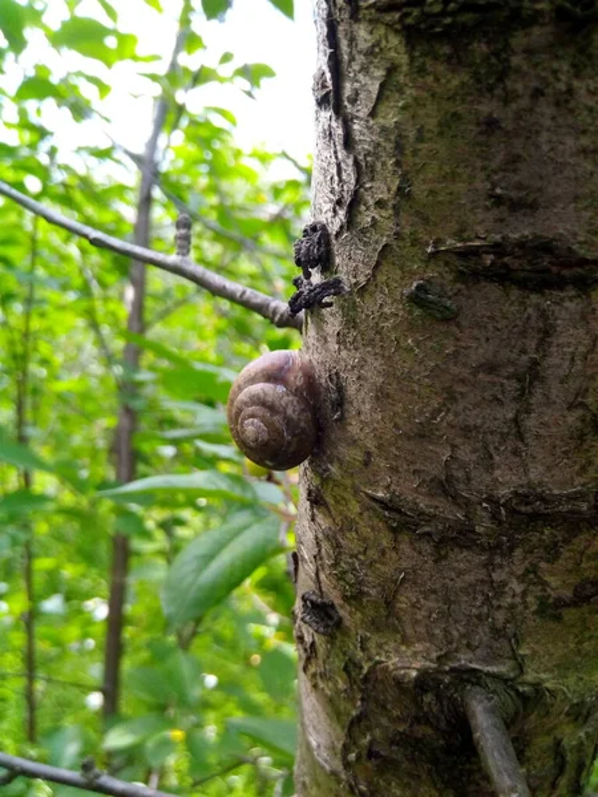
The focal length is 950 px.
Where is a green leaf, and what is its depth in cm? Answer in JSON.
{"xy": [188, 484], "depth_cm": 26.2}
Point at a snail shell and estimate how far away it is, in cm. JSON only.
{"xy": [275, 411], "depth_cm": 17.6}
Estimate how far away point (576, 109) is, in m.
0.148
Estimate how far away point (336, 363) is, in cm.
17.1
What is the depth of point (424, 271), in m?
0.159
